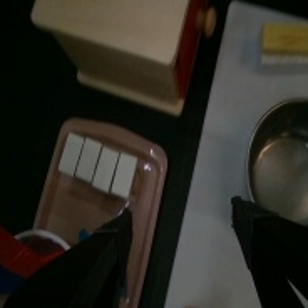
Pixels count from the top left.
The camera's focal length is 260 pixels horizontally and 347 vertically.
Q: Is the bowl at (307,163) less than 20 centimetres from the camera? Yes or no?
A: no
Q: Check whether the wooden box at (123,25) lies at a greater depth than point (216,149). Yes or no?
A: no
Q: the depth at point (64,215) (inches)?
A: 13
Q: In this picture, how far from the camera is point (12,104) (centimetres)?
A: 40
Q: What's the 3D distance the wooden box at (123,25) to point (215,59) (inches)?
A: 5
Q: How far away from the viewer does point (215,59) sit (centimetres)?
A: 34
